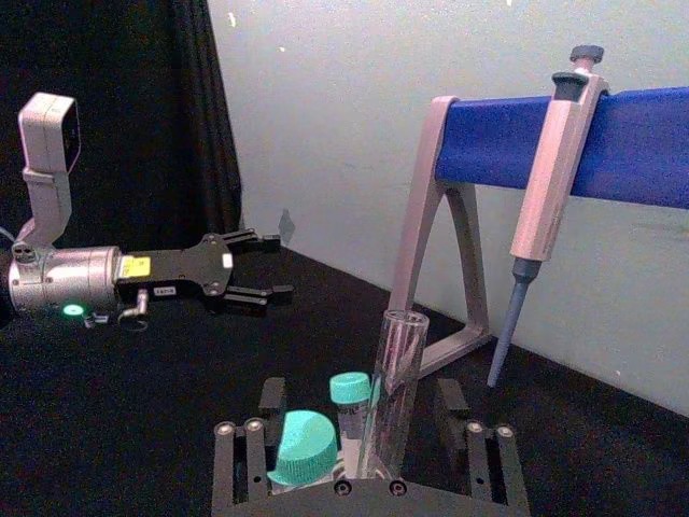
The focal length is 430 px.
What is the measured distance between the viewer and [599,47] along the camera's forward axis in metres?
0.253

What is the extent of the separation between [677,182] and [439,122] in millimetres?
182

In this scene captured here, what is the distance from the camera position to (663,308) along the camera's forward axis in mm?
365

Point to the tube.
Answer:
(394, 388)

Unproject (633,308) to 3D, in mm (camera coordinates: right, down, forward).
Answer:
(267, 46, 384)

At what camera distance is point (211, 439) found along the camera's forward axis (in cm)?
35.6

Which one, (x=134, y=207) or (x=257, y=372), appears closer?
(x=257, y=372)

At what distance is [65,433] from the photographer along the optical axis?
37.1cm

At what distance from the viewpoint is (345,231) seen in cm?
72.1

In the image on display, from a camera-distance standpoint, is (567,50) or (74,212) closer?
(567,50)

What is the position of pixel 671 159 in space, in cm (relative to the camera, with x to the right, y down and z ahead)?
(18.7, -5.6, 23.9)

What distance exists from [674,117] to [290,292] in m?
0.294

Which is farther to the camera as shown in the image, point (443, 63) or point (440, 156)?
point (443, 63)

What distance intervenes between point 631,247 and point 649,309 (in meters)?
0.058

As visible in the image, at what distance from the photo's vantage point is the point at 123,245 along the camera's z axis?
0.936 meters

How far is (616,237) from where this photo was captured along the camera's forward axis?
0.382 metres

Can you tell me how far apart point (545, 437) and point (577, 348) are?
12.7 centimetres

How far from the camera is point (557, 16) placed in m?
0.378
